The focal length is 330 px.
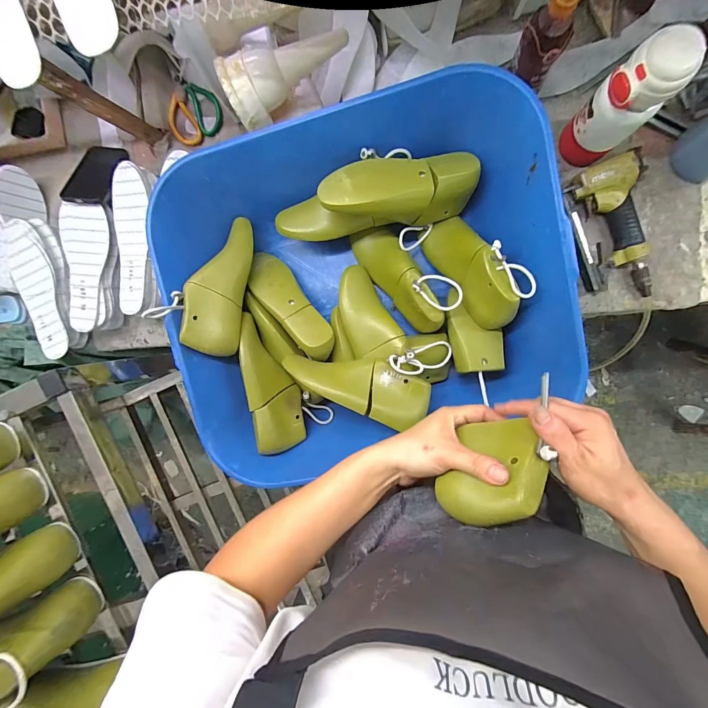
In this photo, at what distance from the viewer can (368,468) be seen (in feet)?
1.118

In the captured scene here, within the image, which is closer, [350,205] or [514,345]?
[350,205]

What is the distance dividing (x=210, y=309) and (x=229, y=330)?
43mm

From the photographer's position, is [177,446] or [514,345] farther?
[177,446]

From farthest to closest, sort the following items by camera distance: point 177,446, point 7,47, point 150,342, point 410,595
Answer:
point 177,446
point 150,342
point 7,47
point 410,595

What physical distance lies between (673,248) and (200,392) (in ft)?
2.718

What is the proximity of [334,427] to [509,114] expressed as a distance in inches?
21.40

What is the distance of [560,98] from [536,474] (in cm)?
63.8

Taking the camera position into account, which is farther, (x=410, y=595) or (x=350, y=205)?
(x=350, y=205)

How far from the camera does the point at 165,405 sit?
89.1 cm

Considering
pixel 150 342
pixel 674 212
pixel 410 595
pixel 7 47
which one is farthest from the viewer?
pixel 150 342

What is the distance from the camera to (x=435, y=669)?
0.629 feet

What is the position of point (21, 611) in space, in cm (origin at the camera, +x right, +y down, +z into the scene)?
(-42.4, 32.9, 42.5)

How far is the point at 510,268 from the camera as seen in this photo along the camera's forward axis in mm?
484

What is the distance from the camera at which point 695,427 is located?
1.111m

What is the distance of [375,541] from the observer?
32.3 centimetres

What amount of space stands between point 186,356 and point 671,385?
156.6 centimetres

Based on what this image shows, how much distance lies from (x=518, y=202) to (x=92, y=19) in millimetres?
535

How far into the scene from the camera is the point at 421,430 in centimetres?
34.4

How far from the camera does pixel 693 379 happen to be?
1162 millimetres

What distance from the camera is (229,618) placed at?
0.846 feet

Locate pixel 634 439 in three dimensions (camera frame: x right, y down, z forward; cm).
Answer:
(102.8, 31.5, 122.2)

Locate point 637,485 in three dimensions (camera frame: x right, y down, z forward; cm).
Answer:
(23.9, 11.2, 28.2)
